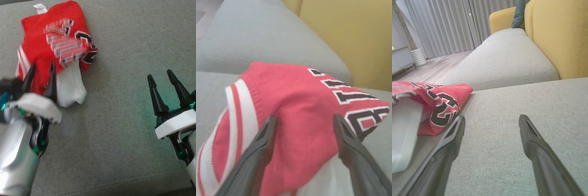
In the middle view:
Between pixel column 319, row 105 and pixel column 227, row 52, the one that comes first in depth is pixel column 319, row 105.
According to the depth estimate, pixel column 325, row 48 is 68.8 cm from the camera.
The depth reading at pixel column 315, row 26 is 104.2 cm.
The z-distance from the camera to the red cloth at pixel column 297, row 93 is 10.4 cm.
